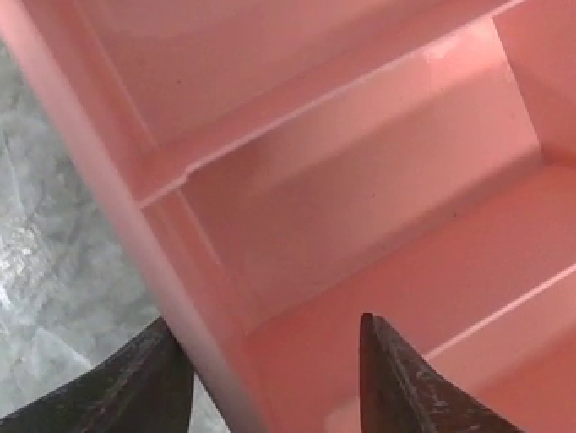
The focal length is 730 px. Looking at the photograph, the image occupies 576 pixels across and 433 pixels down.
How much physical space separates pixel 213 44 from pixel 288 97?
39mm

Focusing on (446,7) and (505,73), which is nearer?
(446,7)

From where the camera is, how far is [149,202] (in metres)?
0.120

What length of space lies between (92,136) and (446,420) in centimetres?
6.4

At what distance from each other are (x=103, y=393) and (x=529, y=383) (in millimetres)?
163

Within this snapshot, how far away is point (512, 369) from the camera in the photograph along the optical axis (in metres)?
0.231

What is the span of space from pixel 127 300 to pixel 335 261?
61 millimetres

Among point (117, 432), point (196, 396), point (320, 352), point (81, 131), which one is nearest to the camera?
point (117, 432)

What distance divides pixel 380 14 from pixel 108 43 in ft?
0.250

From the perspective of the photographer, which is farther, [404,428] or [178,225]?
[178,225]

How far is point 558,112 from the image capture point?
20.6 centimetres

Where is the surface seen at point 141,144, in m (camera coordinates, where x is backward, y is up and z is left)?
(-0.194, 0.019, 0.039)

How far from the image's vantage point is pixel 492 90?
0.720 feet

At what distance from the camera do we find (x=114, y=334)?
208 millimetres

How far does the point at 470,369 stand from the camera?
0.230 m

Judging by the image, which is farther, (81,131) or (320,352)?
(320,352)

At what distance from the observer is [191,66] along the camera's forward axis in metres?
0.200

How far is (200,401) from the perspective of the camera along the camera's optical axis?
0.217 meters

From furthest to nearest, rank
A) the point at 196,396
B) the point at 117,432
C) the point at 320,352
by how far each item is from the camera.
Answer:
the point at 196,396, the point at 320,352, the point at 117,432

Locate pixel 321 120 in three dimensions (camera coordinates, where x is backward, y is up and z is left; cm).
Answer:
(-21.1, 2.7, -1.0)

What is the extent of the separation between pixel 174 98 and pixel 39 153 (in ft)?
0.126

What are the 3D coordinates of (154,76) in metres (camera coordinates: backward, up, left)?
(-0.197, 0.037, 0.036)

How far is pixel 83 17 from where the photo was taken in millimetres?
191
